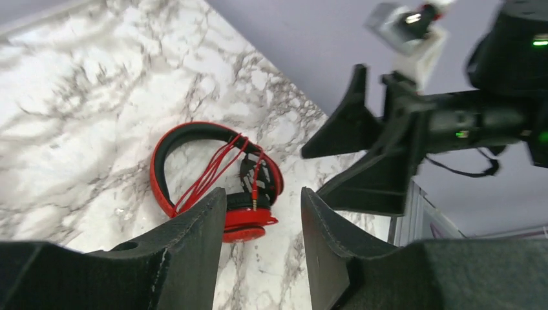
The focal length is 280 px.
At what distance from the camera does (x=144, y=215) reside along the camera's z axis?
35.8 centimetres

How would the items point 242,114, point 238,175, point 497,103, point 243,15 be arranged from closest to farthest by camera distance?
point 497,103
point 238,175
point 242,114
point 243,15

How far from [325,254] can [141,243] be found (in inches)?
2.05

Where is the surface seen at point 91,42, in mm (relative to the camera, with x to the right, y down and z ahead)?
(-275, -171, 410)

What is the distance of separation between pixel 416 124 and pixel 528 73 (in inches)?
4.07

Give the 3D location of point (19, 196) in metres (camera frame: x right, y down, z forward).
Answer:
(-0.276, 0.041, 0.297)

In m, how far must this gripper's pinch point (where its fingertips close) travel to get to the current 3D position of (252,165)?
0.27

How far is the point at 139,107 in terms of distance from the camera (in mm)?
412

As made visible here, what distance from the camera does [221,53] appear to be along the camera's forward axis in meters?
0.56

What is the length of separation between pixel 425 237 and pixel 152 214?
0.64 meters

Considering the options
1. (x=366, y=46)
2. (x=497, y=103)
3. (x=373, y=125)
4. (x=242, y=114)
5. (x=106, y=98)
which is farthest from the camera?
(x=366, y=46)

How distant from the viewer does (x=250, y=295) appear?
1.294ft

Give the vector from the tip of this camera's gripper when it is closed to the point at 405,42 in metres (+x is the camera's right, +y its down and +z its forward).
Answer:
(0.110, -0.111, 0.072)

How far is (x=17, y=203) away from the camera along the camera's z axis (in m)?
0.29

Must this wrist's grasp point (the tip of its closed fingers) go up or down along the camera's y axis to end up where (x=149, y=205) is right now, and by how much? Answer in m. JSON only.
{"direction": "down", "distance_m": 0.044}

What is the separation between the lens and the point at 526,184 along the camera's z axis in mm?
635

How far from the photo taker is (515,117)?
0.24 meters

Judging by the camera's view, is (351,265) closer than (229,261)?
Yes

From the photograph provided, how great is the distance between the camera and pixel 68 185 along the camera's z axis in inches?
12.80

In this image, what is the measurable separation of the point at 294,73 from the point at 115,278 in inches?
25.49

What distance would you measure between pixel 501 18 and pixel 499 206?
681mm

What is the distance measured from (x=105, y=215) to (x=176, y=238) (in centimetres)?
31.1

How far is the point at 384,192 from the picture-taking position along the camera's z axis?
23.7 centimetres

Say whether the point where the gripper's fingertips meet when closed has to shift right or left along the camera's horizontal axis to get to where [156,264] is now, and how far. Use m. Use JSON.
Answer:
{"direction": "left", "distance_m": 0.020}

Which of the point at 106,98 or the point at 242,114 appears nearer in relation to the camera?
the point at 106,98

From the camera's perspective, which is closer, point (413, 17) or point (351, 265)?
point (351, 265)

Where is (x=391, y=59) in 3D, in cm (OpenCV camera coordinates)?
(23.2, -19.9, 56.1)
